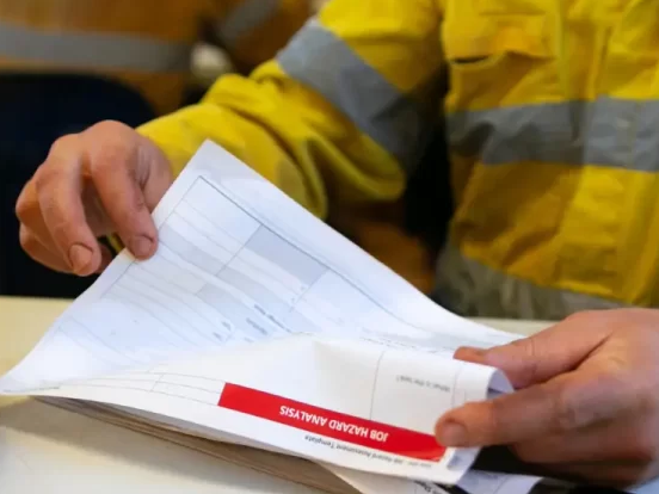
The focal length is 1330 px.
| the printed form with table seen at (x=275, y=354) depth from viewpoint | 577 mm |
